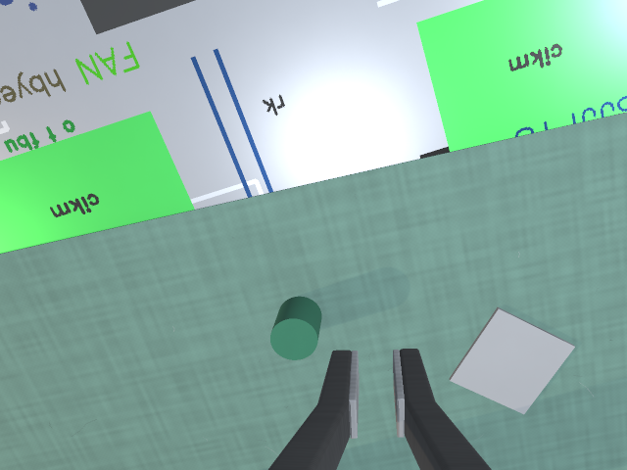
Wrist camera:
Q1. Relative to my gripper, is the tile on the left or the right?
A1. right

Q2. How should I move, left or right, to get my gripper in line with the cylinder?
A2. left

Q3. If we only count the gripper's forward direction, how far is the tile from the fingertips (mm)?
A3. 182

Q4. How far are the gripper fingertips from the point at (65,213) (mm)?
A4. 275

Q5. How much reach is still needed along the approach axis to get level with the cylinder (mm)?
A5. 150

